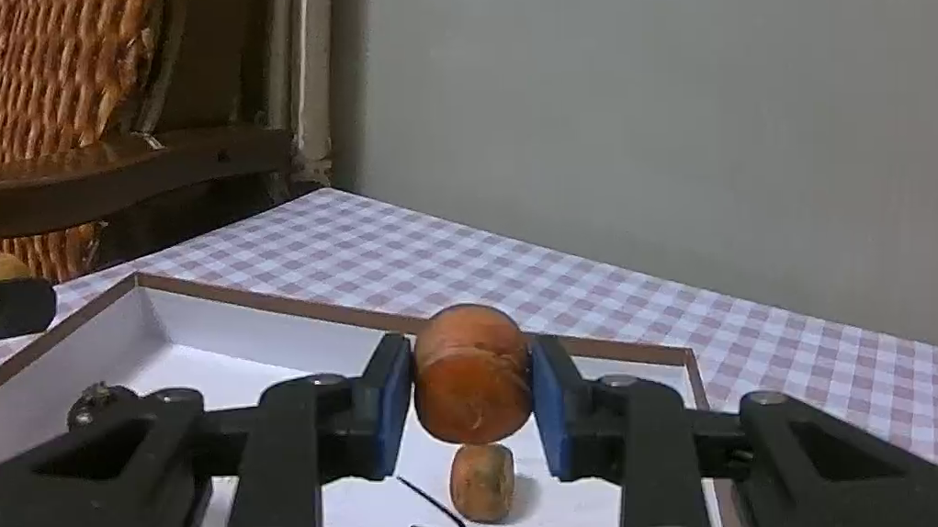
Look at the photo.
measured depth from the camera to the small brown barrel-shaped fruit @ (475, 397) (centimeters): 12.5
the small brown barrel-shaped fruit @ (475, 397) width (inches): 0.9
